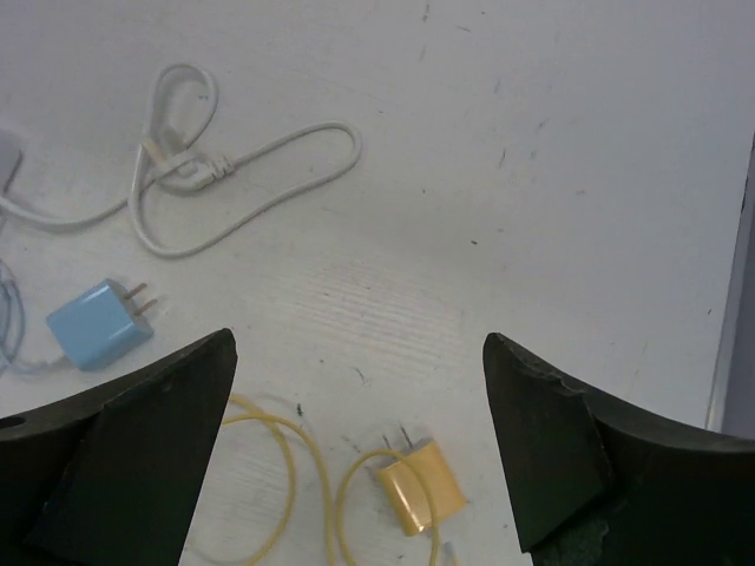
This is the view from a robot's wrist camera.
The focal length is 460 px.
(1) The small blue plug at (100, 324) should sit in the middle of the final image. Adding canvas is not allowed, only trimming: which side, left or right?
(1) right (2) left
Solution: (1)
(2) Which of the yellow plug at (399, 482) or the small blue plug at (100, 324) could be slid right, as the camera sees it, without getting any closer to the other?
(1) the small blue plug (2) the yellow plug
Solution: (2)
